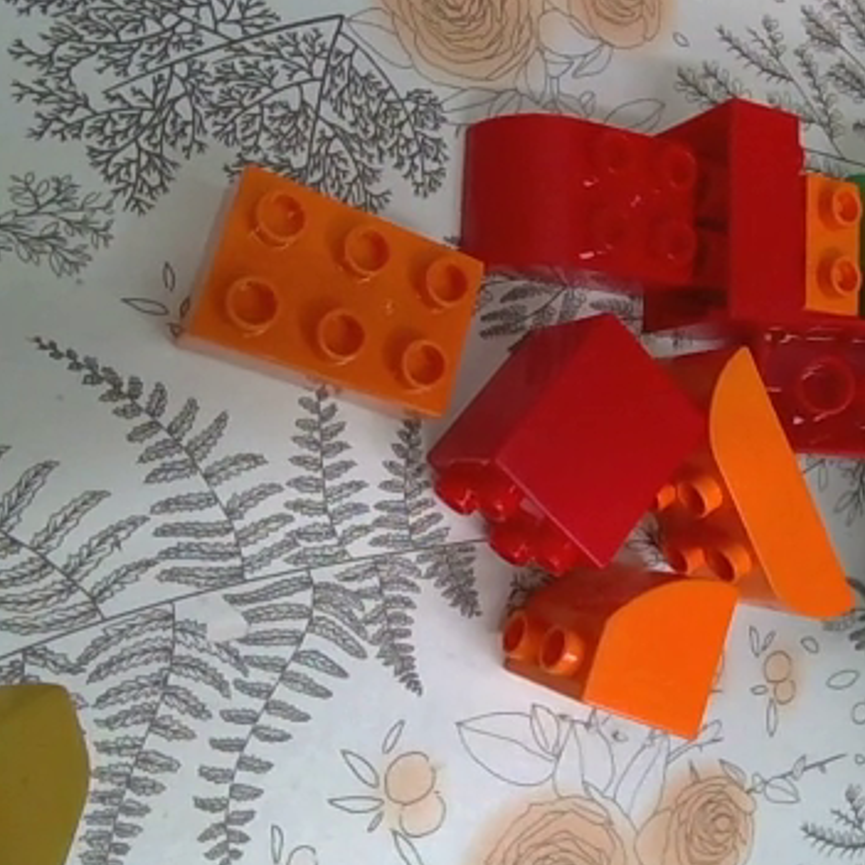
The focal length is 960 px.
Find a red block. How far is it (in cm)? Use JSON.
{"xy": [575, 432], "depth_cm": 17.9}
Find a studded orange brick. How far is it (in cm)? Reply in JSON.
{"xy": [319, 289], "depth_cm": 16.9}
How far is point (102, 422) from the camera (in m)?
0.168
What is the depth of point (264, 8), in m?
0.188
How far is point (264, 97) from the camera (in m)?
0.187
